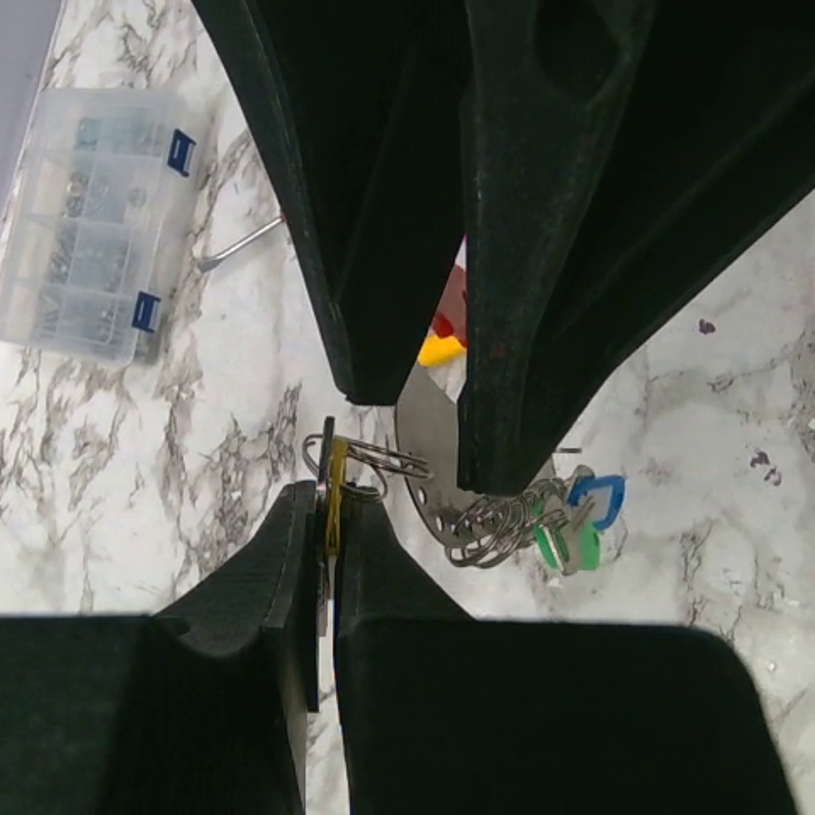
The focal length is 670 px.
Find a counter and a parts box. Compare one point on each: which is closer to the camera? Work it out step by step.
Counter: pixel (768, 391), depth ≈ 36.5 cm
Parts box: pixel (90, 223), depth ≈ 50.0 cm
Depths: 36.5 < 50.0
Answer: counter
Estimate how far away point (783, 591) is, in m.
0.354
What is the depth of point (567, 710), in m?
0.031
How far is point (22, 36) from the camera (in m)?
0.564
